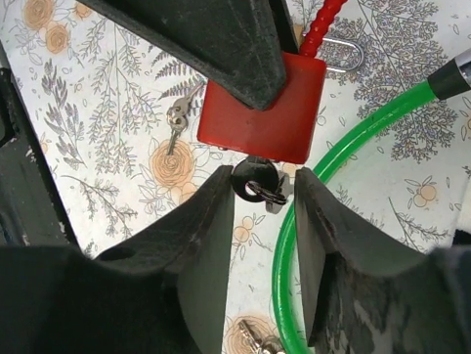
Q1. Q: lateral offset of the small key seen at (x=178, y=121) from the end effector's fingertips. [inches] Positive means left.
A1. +2.8

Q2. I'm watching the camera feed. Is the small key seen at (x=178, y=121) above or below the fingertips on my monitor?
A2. above

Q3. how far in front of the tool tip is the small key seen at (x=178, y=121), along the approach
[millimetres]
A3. 138

